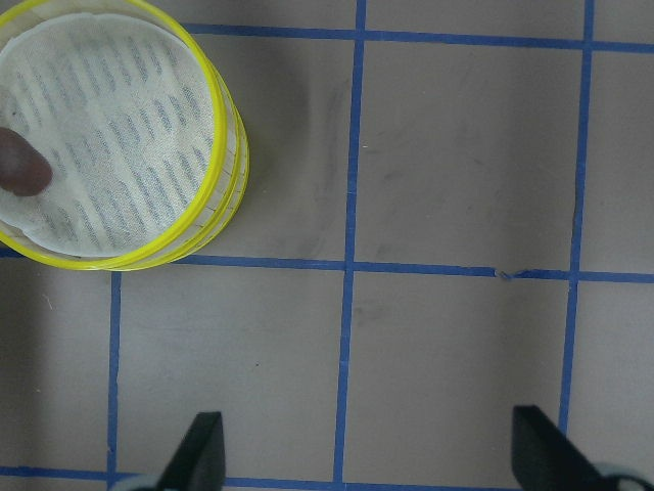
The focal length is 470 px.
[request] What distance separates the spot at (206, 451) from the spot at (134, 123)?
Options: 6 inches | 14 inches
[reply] 14 inches
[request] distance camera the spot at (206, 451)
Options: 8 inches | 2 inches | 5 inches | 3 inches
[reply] 5 inches
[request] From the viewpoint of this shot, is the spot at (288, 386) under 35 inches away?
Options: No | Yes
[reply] Yes
